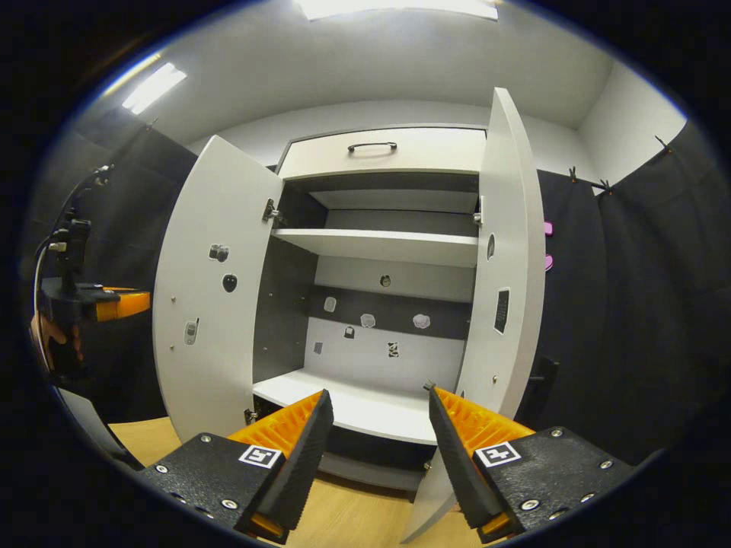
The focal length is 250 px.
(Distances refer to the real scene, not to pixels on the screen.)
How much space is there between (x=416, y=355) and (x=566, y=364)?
637 mm

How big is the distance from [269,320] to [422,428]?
0.54 meters

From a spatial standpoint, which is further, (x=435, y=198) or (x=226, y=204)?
(x=435, y=198)

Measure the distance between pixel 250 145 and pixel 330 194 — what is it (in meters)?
1.44

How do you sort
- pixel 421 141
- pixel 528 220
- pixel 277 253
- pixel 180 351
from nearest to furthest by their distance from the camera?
pixel 528 220 → pixel 180 351 → pixel 421 141 → pixel 277 253

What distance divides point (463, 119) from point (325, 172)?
1240 mm

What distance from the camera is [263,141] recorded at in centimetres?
147.7

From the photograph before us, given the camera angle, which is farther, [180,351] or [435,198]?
[435,198]

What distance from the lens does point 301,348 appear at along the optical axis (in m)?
0.82

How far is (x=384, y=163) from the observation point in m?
0.52

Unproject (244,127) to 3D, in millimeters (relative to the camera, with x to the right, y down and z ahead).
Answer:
(-1090, -1472, 1594)

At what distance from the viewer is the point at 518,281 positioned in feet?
0.55

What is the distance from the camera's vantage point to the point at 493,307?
24.9 centimetres

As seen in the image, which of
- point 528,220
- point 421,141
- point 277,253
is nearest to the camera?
point 528,220

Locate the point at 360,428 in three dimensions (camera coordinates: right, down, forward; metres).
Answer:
(-0.018, 0.418, 0.477)

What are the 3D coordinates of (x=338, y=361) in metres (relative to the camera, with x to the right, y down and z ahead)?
(-0.098, 0.351, 0.806)

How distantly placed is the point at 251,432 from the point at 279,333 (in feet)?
2.22

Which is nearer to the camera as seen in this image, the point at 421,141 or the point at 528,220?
the point at 528,220

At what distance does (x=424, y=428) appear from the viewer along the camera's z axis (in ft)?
1.60

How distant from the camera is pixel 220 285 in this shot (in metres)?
0.48

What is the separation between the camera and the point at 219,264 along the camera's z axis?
471 mm

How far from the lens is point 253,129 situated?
1549 mm

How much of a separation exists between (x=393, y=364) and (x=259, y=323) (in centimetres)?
44.8
